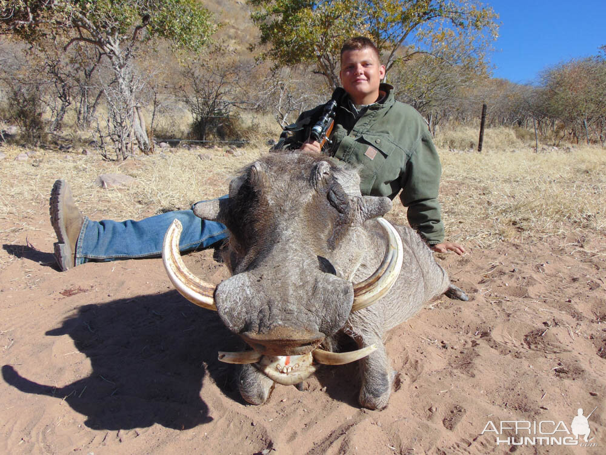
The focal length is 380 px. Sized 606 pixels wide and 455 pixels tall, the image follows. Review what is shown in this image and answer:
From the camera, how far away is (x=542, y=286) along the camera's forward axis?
9.88 feet

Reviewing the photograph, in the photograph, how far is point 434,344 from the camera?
2.41 m

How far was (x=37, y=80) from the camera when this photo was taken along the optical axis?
36.0ft

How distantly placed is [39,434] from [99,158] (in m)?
8.08

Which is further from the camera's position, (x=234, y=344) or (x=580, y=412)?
(x=234, y=344)

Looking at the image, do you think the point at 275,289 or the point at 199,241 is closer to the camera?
the point at 275,289

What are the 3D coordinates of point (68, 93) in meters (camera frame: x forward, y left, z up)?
(12.12, 7.49, 4.29)

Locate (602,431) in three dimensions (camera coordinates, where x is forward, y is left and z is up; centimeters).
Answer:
(167, -132, -90)

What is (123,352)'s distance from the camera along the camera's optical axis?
234 centimetres

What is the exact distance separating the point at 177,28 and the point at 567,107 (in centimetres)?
1782

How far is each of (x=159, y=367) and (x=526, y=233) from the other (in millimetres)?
3937

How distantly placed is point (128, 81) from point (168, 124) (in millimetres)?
5031

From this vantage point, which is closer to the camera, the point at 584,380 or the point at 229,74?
the point at 584,380

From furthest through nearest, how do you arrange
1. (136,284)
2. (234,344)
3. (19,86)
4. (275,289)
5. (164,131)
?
(164,131)
(19,86)
(136,284)
(234,344)
(275,289)

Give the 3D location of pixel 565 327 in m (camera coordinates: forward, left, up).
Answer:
(2.45, -1.69, -0.64)

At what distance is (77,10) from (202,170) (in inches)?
177

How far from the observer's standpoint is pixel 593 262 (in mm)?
3383

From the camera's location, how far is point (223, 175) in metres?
7.16

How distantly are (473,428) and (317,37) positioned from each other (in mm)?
10497

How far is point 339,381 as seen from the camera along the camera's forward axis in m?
2.11

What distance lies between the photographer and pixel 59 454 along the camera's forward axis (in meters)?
1.64

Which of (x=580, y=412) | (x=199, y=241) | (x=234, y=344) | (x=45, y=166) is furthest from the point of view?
(x=45, y=166)

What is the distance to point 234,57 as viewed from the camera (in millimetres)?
16812
